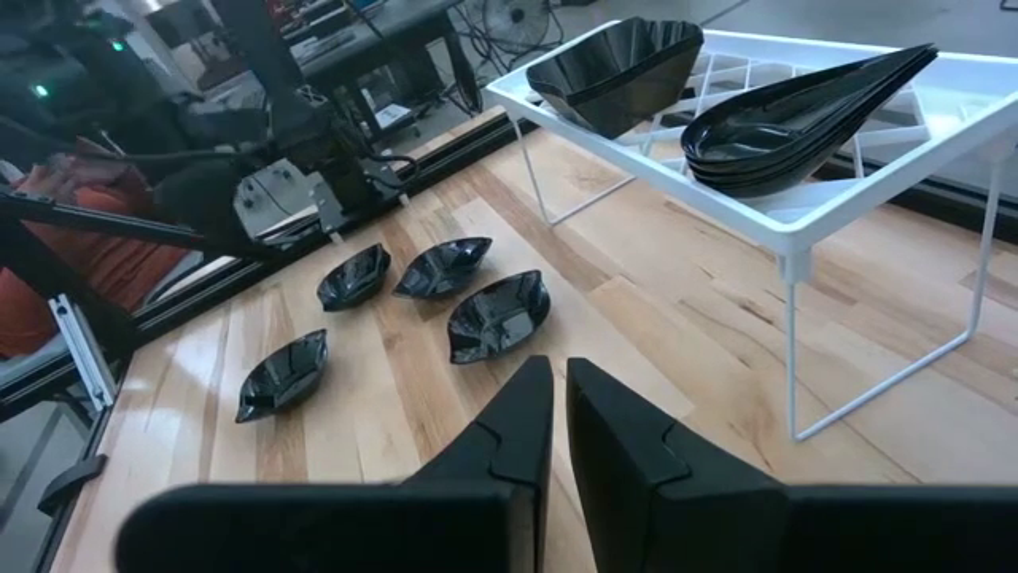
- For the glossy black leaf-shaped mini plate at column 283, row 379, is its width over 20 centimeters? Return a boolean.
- False
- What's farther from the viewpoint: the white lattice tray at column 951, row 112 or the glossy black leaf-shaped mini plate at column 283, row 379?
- The glossy black leaf-shaped mini plate.
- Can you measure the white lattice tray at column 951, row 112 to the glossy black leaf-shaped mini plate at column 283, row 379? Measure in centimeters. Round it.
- Around 49 centimeters.
